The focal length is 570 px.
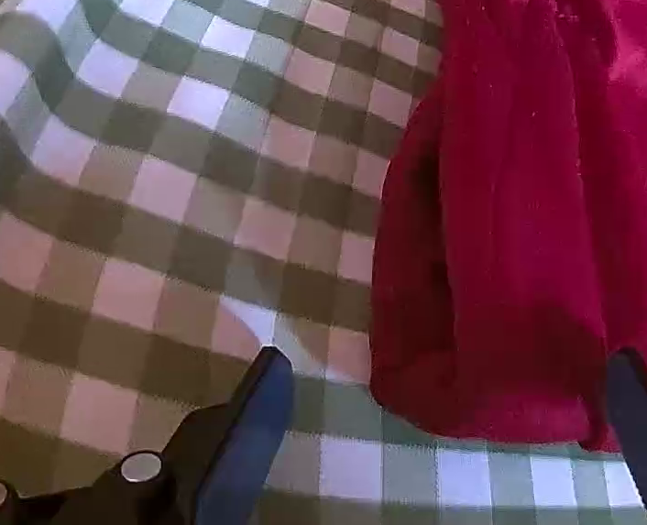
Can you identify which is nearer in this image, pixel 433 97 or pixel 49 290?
pixel 49 290

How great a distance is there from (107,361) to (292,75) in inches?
4.02

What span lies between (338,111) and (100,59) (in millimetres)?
74

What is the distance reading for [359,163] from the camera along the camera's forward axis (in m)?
0.165

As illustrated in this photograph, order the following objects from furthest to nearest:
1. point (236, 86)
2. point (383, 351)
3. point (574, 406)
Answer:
point (236, 86), point (383, 351), point (574, 406)

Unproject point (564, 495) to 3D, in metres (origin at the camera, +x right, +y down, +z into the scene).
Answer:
(0.063, 0.066, 0.136)

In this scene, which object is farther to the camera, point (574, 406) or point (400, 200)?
point (400, 200)

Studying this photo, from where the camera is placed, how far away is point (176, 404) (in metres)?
0.116

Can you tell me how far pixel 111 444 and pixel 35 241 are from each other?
4.8 cm

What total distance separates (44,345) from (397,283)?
0.085 m

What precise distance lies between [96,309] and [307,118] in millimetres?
83

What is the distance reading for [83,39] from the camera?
0.451 ft

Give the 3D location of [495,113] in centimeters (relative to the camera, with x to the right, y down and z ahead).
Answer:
(4.4, -3.8, 13.7)

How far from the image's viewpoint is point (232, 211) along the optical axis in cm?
14.3

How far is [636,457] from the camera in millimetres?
89

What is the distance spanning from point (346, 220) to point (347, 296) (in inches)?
0.89

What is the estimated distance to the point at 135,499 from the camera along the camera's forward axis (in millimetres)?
76

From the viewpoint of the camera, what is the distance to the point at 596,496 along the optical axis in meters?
0.138

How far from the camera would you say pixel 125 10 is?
15.1 centimetres

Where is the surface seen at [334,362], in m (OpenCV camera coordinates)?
(0.002, 0.024, 0.135)

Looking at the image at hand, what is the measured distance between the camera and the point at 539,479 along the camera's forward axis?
0.136 m

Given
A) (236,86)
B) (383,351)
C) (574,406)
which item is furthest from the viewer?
(236,86)

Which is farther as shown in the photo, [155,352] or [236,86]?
[236,86]
